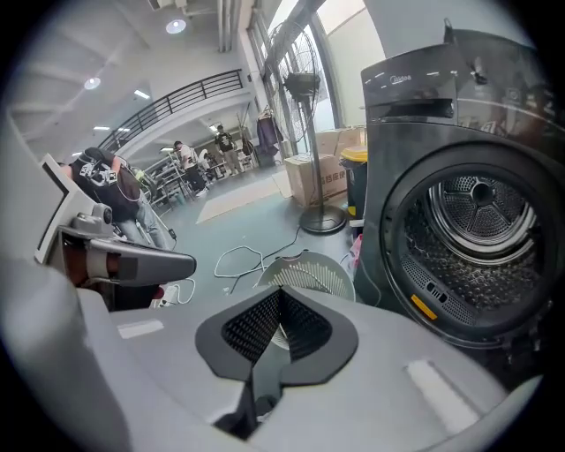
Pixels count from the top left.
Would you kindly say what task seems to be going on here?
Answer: It looks like a laundry task, with the gripper positioned near a front-loading washer or dryer.
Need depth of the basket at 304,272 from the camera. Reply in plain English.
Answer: The estimated depth of the basket at 304,272 from the camera is 566 mm.
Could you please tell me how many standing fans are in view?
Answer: There is one standing fan in view.
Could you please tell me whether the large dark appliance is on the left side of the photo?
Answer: No, the large dark appliance is on the right side.
